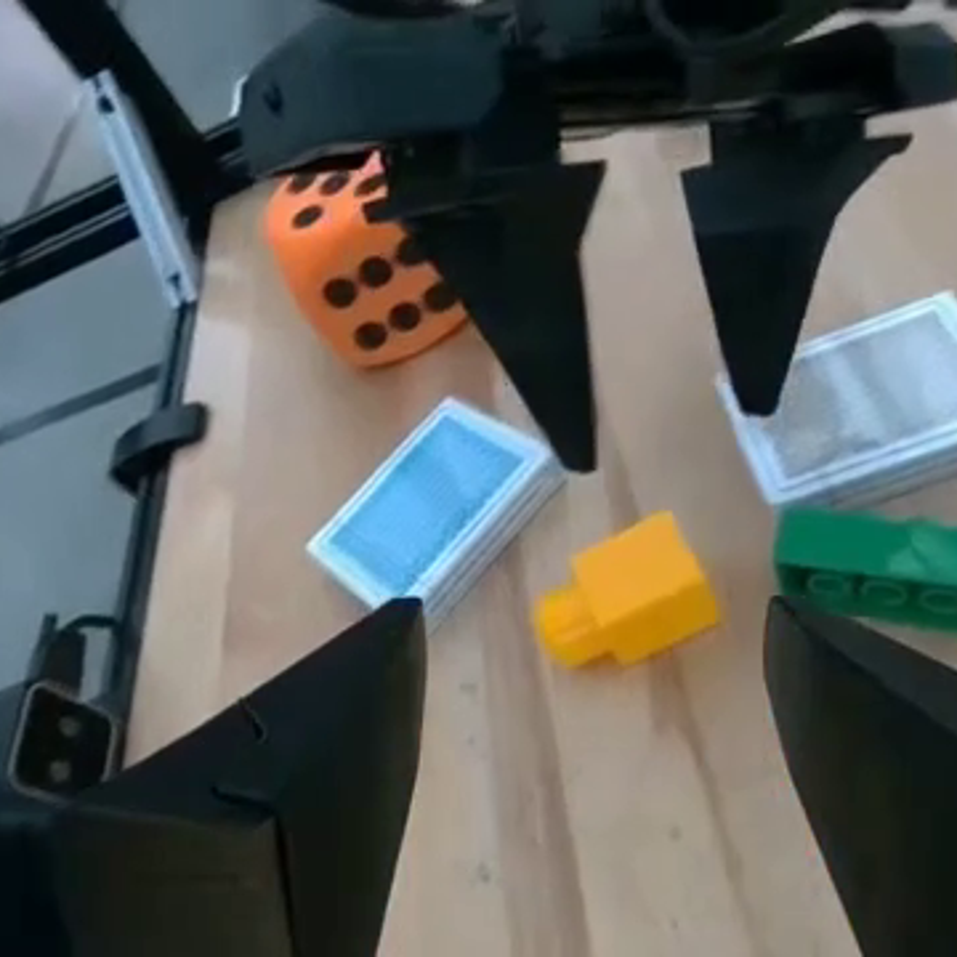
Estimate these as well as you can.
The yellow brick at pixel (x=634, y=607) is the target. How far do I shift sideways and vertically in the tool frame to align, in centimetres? Right by 2.8 centimetres, down by 7.7 centimetres.
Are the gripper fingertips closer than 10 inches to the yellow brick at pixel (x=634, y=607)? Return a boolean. True
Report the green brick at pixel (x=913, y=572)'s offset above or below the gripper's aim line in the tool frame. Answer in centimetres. Down by 5.5 centimetres.
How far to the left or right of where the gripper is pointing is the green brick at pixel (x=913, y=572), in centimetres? Right by 10.5 centimetres.
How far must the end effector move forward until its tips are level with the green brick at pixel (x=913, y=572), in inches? Approx. 4.9 inches.
